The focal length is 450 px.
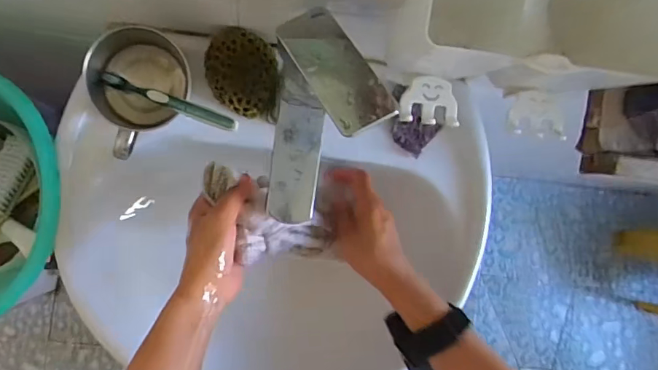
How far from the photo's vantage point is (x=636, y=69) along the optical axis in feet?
1.116

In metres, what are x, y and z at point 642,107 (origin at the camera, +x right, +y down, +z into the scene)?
(0.240, -0.061, 0.381)

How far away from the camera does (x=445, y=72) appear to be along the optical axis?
37.7 cm

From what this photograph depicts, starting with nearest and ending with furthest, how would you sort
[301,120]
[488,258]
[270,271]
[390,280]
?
1. [301,120]
2. [390,280]
3. [270,271]
4. [488,258]

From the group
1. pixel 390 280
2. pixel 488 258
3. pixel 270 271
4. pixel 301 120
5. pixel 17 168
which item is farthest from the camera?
pixel 488 258

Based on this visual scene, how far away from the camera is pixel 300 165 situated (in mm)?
396

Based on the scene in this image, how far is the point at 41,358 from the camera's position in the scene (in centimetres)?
109.6

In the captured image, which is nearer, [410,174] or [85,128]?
[85,128]

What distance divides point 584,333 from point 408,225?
1.151m

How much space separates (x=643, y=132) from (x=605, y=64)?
0.059 m

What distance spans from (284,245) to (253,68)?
0.185m

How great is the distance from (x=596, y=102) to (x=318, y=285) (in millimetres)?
357

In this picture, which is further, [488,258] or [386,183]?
[488,258]

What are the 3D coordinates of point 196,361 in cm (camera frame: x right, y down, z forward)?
(-10.7, 14.1, 35.2)

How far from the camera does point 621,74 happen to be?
1.161ft

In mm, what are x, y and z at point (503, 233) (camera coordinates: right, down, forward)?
(501, 141, 1392)

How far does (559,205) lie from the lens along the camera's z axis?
1422 mm

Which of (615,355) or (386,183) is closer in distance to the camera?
(386,183)

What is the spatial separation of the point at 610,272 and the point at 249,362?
1.249 m

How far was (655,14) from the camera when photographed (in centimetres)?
32.4

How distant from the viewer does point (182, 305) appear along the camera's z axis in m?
0.349

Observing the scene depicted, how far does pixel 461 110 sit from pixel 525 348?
42.66 inches

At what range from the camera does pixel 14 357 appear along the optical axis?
1.085 metres
